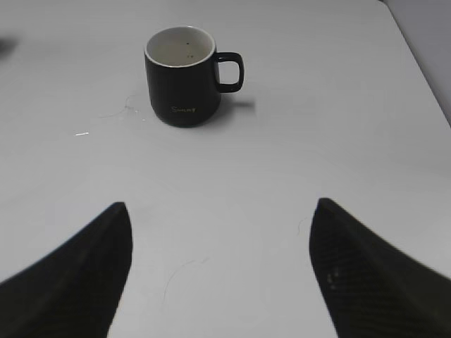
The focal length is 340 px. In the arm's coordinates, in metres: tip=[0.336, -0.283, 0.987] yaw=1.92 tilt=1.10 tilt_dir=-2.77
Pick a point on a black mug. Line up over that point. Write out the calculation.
Black mug: pixel (182, 74)
Spot straight below the gripper: below the image
Offset right in the image ≈ -0.044 m
Offset up in the image ≈ 0.242 m
Image right, in the arm's axes = (cos(yaw), sin(yaw)) = (cos(1.92), sin(1.92)) = (-0.342, 0.940)
Image up, in the arm's axes = (-sin(yaw), cos(yaw)) = (-0.940, -0.342)
Move = offset right * image right + offset up * image up = -0.044 * (-0.342, 0.940) + 0.242 * (-0.940, -0.342) = (-0.212, -0.124) m
Goal = tip + move = (0.336, -0.283) + (-0.212, -0.124) = (0.124, -0.407) m
Distance to move = sqrt((-0.212)^2 + (-0.124)^2) = 0.246 m
Lined up before the move (within 0.02 m)? 0.246 >= 0.02, so no
